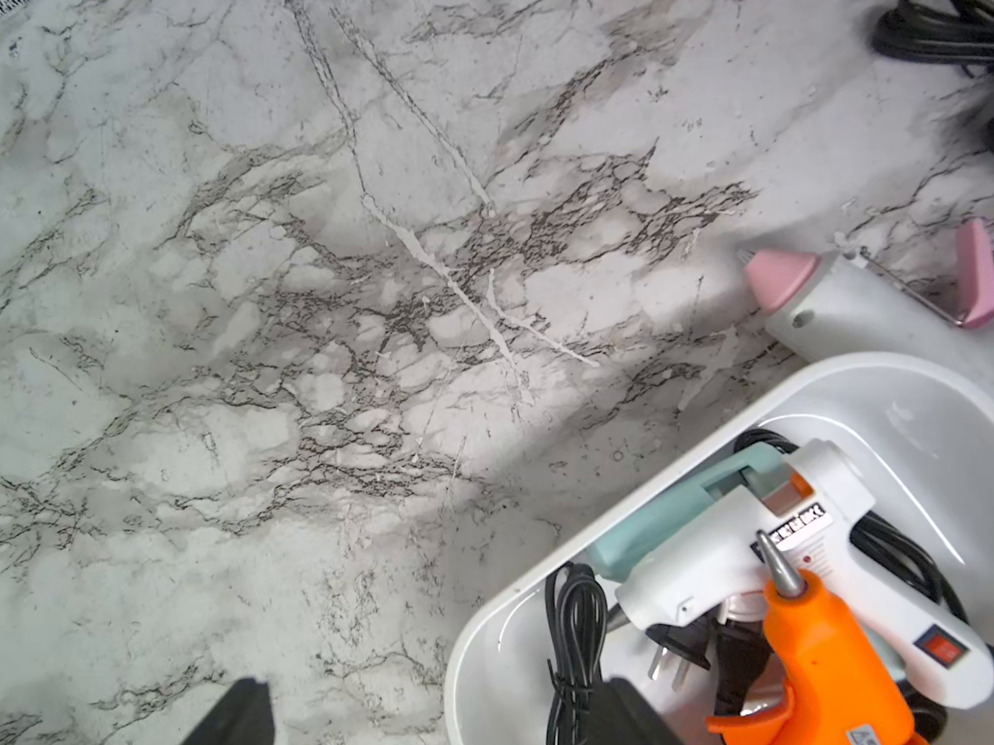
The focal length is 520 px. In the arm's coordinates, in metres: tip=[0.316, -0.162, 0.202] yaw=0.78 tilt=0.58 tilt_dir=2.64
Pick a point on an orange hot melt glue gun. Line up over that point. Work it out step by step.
Orange hot melt glue gun: at (833, 743)
Spot straight below the gripper: (489, 538)
Error right in the picture ~ 0.130 m
Error up in the picture ~ -0.060 m
Picture right, in the arm's axes = (cos(yaw), sin(yaw)) = (cos(0.78), sin(0.78)) = (0.711, 0.703)
Picture up, in the arm's axes = (-sin(yaw), cos(yaw)) = (-0.703, 0.711)
Move = error right * picture right + error up * picture up = 0.130 * (0.711, 0.703) + (-0.060) * (-0.703, 0.711) = (0.135, 0.049) m
Goal = tip + move = (0.316, -0.162) + (0.135, 0.049) = (0.451, -0.113) m
Length of the move = sqrt(0.135**2 + 0.049**2) = 0.144 m
Lined up before moving (within 0.02 m)? 0.144 >= 0.02, so no
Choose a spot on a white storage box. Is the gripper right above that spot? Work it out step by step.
White storage box: at (896, 431)
Spot straight below the gripper: (489, 538)
Error right in the picture ~ 0.176 m
Error up in the picture ~ 0.050 m
Picture right, in the arm's axes = (cos(yaw), sin(yaw)) = (cos(0.78), sin(0.78)) = (0.711, 0.703)
Picture up, in the arm's axes = (-sin(yaw), cos(yaw)) = (-0.703, 0.711)
Move = error right * picture right + error up * picture up = 0.176 * (0.711, 0.703) + 0.050 * (-0.703, 0.711) = (0.090, 0.159) m
Goal = tip + move = (0.316, -0.162) + (0.090, 0.159) = (0.406, -0.003) m
Length of the move = sqrt(0.090**2 + 0.159**2) = 0.183 m
Lined up (within 0.02 m)? 0.183 >= 0.02, so no
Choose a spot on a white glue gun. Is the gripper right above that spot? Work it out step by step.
White glue gun: at (708, 568)
Spot straight below the gripper: (489, 538)
Error right in the picture ~ 0.090 m
Error up in the picture ~ 0.000 m
Picture right, in the arm's axes = (cos(yaw), sin(yaw)) = (cos(0.78), sin(0.78)) = (0.711, 0.703)
Picture up, in the arm's axes = (-sin(yaw), cos(yaw)) = (-0.703, 0.711)
Move = error right * picture right + error up * picture up = 0.090 * (0.711, 0.703) + 0.000 * (-0.703, 0.711) = (0.064, 0.063) m
Goal = tip + move = (0.316, -0.162) + (0.064, 0.063) = (0.380, -0.099) m
Length of the move = sqrt(0.064**2 + 0.063**2) = 0.090 m
Lined up (within 0.02 m)? 0.090 >= 0.02, so no
